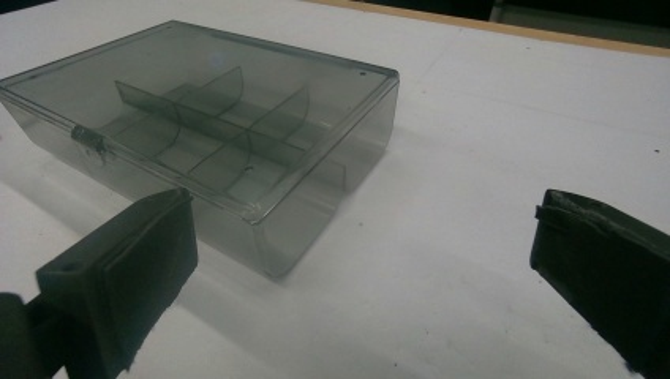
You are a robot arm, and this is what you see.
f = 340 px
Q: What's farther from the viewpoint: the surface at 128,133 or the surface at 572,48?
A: surface at 572,48
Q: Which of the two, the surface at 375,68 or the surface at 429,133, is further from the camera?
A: surface at 429,133
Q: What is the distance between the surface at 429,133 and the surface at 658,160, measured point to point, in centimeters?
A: 14.1
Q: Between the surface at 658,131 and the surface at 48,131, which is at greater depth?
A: surface at 658,131
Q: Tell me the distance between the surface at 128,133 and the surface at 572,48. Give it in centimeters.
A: 40.7
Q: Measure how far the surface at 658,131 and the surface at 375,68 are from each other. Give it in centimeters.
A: 20.6
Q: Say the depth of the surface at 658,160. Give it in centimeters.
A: 21.2
